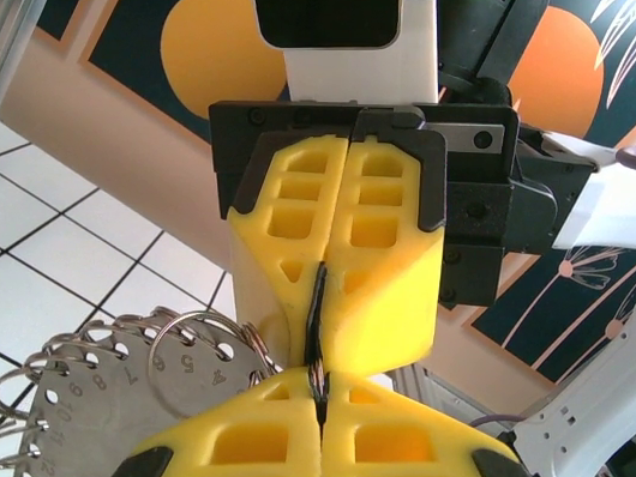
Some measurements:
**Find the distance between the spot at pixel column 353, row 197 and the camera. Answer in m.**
Its depth is about 0.116 metres.

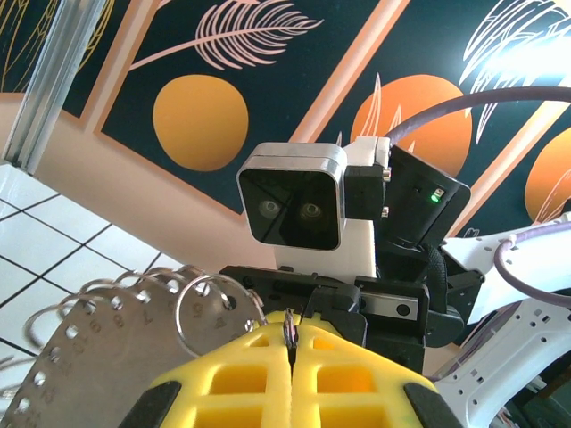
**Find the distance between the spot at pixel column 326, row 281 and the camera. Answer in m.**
Its depth is about 0.166 metres.

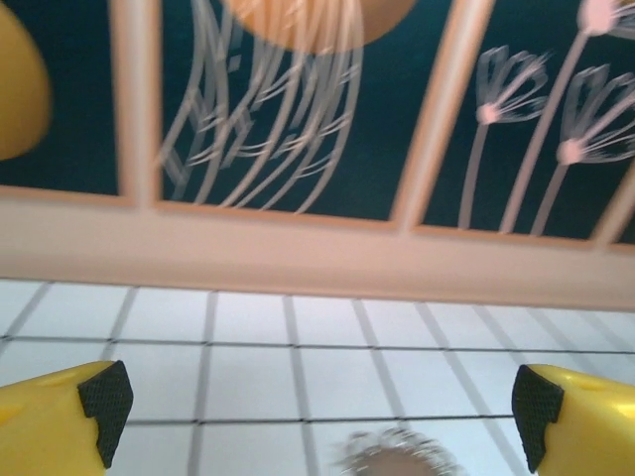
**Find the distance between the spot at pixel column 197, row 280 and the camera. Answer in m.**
Its depth is about 0.536 metres.

